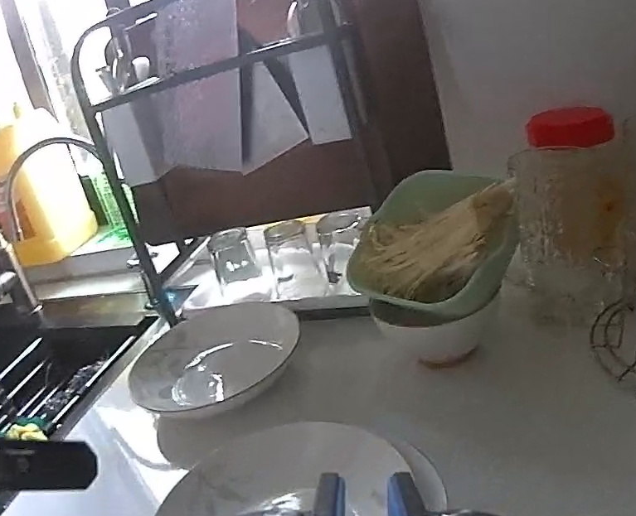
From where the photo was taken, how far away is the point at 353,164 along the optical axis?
59.8 cm

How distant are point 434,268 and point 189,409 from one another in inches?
9.71

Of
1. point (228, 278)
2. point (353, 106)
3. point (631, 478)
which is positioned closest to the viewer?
point (631, 478)

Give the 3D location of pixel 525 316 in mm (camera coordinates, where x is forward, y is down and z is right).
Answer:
(565, 54, 200)

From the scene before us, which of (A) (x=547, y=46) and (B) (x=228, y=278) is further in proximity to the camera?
(B) (x=228, y=278)

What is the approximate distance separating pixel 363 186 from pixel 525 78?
21.4 cm

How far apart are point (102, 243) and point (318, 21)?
2.053 ft

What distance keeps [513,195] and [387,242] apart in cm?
12.3

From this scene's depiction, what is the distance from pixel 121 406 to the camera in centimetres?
61.5

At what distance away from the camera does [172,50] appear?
572 mm

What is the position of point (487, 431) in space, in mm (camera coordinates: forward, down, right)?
(439, 131, 129)

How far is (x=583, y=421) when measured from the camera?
1.370 ft

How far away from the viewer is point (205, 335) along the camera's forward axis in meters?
0.665

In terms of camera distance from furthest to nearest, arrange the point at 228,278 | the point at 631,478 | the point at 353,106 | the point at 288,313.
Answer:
the point at 228,278
the point at 288,313
the point at 353,106
the point at 631,478

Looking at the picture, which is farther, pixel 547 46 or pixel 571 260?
pixel 547 46

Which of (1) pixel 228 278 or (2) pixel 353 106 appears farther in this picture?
(1) pixel 228 278

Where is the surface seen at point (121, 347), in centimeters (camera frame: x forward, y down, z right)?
(76.7, 11.2, -25.8)

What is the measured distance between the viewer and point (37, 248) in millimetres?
991

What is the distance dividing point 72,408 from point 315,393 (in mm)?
324

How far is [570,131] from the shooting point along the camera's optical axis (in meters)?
0.550

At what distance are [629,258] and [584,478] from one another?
20.5cm

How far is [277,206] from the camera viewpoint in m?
0.681

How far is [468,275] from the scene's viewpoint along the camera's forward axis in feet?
1.499
